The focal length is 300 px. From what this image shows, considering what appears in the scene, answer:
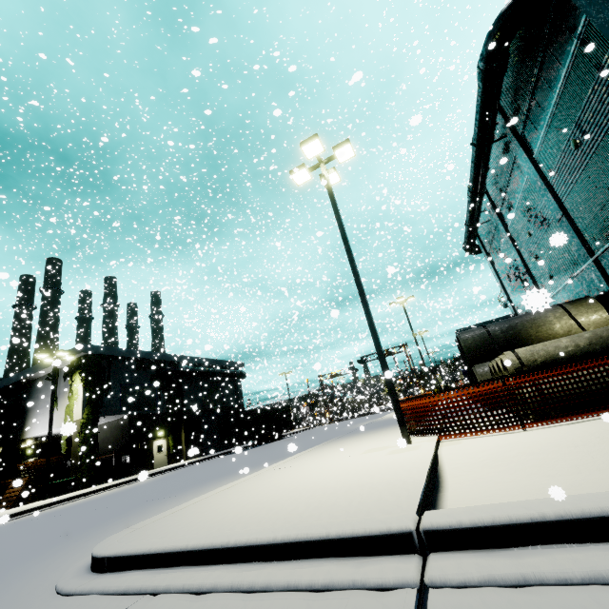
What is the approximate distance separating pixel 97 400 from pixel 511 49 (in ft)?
114

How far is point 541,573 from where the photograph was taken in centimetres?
212

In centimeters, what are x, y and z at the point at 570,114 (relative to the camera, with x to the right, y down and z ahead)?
(1030, -735, 1179)

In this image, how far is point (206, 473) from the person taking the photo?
15.7 m

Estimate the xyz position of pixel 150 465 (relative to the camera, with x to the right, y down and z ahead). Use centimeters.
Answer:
(-1387, 1456, 2748)

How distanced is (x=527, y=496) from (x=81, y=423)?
28.3 m

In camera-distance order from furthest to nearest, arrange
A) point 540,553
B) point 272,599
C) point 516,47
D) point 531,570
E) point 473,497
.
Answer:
1. point 516,47
2. point 473,497
3. point 272,599
4. point 540,553
5. point 531,570

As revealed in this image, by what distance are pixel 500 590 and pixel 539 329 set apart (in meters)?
14.4

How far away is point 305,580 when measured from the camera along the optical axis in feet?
9.02

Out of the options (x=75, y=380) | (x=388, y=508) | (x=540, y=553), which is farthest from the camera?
(x=75, y=380)

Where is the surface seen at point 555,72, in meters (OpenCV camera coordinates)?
(9.84, -9.10, 11.95)

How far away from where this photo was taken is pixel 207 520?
487cm

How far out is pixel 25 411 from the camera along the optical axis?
90.3ft

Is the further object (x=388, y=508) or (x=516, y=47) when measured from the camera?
(x=516, y=47)

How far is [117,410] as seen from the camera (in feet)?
86.9

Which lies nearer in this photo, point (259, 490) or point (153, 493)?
point (259, 490)

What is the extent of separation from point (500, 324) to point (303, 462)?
11287 mm

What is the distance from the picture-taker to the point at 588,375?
21.9 feet

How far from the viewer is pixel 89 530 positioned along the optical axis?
7.82 m

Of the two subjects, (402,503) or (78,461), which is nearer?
(402,503)

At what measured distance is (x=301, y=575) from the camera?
2.84 metres

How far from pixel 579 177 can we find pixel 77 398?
33.7m

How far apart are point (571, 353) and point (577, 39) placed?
10.6 m
